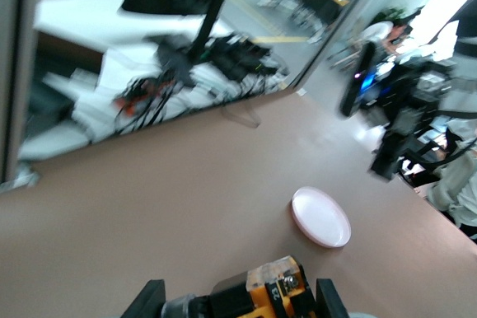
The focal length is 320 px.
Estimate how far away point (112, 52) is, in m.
0.86
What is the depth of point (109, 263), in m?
0.49
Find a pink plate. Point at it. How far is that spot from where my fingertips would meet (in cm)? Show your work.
Where the fingertips would meet: at (241, 291), depth ≈ 16.4 cm
Pink plate: at (321, 220), depth ≈ 84.6 cm
Forward = object depth - fingertip depth = 84.6 - 16.4 = 68.2 cm
Right of the fingertips ≈ 17.1 cm
Down from the fingertips ≈ 6.9 cm
Total distance = √(forward² + right² + down²) = √(68.2² + 17.1² + 6.9²) = 70.6 cm
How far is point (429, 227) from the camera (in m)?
1.21
